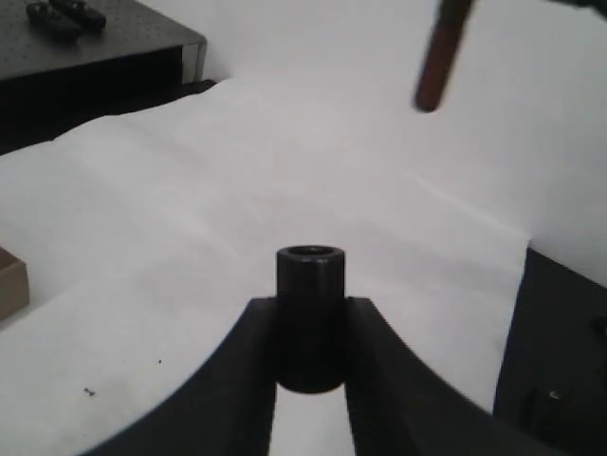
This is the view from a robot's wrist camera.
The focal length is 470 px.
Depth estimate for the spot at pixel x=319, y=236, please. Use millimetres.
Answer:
588 mm.
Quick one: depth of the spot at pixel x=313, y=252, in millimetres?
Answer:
118 mm.
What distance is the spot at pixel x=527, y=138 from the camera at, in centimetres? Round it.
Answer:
66 cm.
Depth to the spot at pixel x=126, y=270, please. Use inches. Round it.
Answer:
18 in.
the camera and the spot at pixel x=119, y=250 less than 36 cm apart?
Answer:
Nope.
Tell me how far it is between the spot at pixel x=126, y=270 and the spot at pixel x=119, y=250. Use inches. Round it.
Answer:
1 in.
